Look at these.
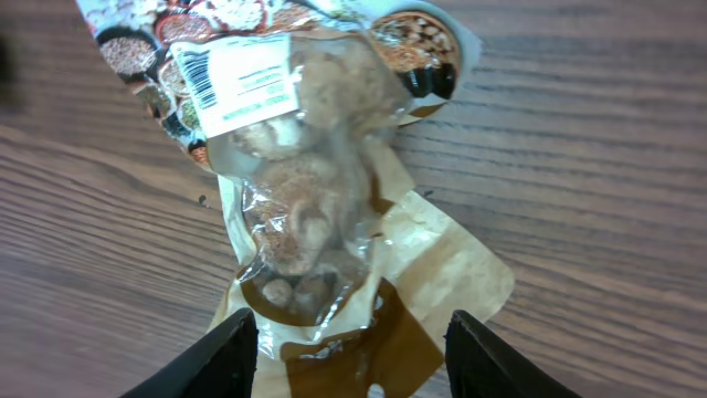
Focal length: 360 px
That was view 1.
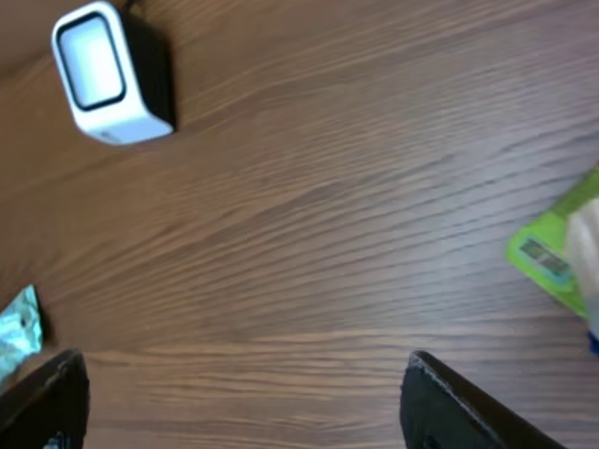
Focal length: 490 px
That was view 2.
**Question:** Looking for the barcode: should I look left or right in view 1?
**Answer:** left

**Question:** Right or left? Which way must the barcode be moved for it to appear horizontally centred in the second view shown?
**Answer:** left

